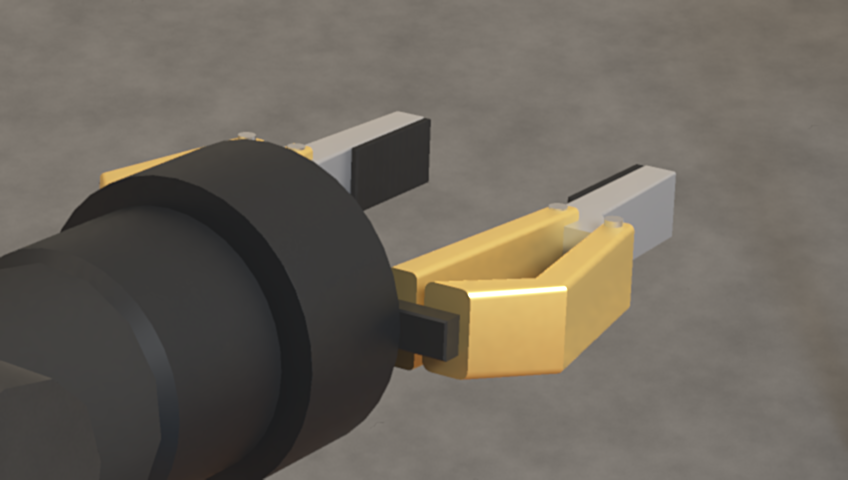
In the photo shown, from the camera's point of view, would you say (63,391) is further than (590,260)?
No

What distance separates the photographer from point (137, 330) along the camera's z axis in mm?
650

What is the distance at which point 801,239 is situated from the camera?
8.006 feet

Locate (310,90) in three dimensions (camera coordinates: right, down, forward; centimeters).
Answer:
(-9.2, -12.1, 261.2)

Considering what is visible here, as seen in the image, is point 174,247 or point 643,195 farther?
point 643,195

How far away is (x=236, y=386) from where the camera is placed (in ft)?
2.194

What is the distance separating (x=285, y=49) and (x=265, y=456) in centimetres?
198.5

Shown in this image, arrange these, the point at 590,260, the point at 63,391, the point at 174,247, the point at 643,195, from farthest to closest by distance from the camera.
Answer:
the point at 643,195
the point at 590,260
the point at 174,247
the point at 63,391

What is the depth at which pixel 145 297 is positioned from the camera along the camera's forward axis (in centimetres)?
65.4

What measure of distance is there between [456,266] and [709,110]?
6.207 ft

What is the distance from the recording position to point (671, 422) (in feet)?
7.356

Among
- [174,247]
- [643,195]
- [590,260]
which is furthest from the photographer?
[643,195]

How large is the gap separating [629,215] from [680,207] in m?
1.704

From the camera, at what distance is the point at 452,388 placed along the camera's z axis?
2271 mm

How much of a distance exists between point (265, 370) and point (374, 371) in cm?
3.6

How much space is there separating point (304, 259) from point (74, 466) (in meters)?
0.091

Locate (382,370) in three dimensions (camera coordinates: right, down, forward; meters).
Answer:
(-0.009, 0.029, 0.708)

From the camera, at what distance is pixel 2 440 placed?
0.585 m

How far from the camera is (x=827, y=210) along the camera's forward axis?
97.44 inches

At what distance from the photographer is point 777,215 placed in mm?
2468

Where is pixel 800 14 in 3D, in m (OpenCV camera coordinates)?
(0.319, -0.191, 2.732)

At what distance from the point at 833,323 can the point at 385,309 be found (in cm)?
167.4
